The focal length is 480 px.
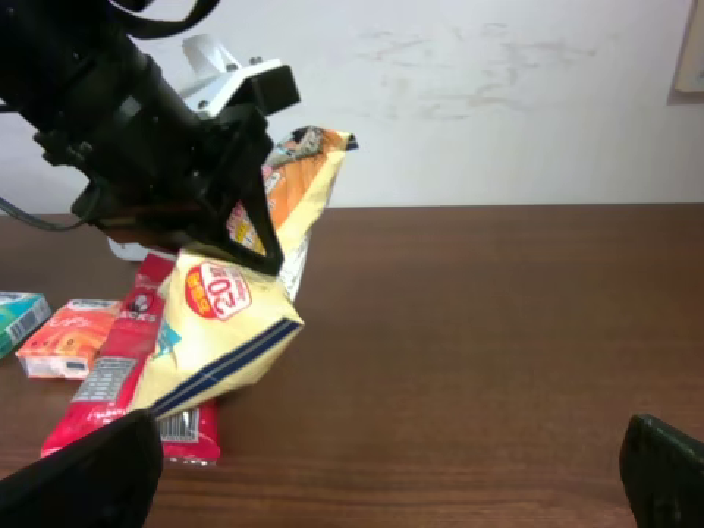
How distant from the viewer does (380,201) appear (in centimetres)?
63.9

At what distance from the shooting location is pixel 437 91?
563mm

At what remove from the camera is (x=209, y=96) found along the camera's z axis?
270 mm

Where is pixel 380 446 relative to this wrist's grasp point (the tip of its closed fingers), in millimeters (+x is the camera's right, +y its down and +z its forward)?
(11, 79, 201)

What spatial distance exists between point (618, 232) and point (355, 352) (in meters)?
0.360

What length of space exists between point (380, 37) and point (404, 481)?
46.6cm

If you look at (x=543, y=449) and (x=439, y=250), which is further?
(x=439, y=250)

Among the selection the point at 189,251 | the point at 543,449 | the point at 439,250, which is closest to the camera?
the point at 189,251

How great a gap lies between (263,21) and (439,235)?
1.024 ft

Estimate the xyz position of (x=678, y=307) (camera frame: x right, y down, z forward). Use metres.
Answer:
(0.290, 0.039, 0.399)

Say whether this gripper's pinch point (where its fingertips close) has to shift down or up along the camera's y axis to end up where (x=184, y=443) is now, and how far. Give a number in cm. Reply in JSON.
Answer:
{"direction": "down", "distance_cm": 7.3}

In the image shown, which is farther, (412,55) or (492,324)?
(412,55)

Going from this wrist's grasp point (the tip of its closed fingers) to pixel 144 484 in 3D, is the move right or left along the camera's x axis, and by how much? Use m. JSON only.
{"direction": "left", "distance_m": 0.046}

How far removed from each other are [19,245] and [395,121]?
1.539ft

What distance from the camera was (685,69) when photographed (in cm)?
53.5

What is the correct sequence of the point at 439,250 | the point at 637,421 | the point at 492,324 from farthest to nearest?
the point at 439,250 → the point at 492,324 → the point at 637,421

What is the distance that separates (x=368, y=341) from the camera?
1.272ft

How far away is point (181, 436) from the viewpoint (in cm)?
29.0

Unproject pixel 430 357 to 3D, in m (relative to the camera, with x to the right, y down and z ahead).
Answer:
(0.061, 0.072, 0.366)

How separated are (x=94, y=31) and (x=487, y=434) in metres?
0.296

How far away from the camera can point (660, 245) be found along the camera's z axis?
0.497 m

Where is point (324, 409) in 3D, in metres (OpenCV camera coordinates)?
(-0.018, 0.099, 0.327)

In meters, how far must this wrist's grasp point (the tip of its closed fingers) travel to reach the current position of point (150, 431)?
0.046

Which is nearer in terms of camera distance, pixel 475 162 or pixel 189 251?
pixel 189 251

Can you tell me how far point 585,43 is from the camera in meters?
0.527

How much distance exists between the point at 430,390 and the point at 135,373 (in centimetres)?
19.4

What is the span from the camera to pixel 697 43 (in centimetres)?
52.2
